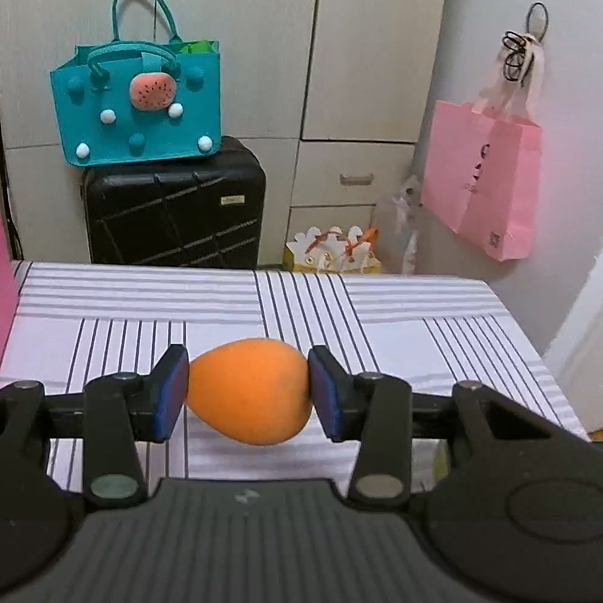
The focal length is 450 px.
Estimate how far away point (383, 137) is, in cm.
111.3
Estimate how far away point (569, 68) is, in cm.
60.2
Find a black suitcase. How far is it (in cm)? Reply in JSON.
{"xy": [189, 210], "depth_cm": 84.5}
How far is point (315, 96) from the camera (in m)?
1.013
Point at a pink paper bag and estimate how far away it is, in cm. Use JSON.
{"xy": [482, 172], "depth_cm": 79.5}
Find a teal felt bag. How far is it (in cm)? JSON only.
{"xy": [129, 102], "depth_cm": 74.1}
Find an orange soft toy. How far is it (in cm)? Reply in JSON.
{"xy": [246, 388], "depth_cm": 15.1}
